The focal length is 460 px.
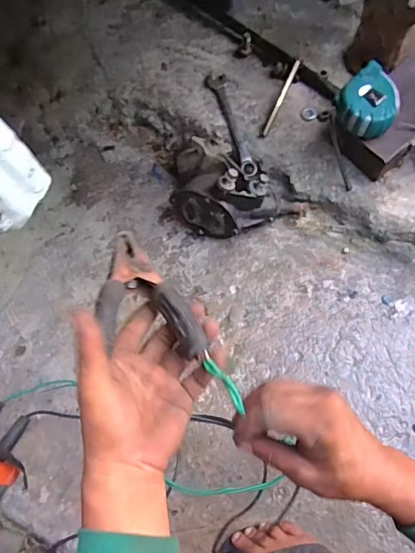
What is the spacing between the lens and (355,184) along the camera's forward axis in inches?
30.80

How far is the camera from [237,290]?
75.8cm

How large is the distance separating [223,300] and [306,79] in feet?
1.38

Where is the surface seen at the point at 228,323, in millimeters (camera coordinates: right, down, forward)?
(35, 79, 738)

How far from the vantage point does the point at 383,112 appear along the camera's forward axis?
0.72m

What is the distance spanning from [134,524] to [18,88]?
890 mm

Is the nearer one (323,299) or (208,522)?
(208,522)

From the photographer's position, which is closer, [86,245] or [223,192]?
[223,192]

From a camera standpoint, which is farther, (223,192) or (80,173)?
(80,173)

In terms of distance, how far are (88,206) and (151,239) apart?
0.440 feet

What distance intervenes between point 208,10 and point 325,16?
0.717 feet

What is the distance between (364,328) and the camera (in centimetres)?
72.2

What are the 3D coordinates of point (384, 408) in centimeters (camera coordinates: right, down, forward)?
(27.3, 20.4, 67.1)

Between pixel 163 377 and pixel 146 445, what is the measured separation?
6.9cm

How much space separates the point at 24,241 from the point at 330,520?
2.200 feet

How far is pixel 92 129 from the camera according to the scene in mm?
898

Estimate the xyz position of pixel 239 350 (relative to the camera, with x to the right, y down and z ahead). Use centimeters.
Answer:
(5.1, 12.0, 72.0)

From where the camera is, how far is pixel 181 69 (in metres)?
0.91

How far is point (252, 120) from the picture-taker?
84.3 cm

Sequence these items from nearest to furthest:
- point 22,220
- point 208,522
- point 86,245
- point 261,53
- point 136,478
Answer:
point 136,478
point 22,220
point 208,522
point 86,245
point 261,53

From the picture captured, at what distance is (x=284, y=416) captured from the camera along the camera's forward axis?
0.33 metres

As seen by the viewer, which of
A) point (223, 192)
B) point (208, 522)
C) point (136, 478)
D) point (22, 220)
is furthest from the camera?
point (223, 192)

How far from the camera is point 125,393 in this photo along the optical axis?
1.099 ft
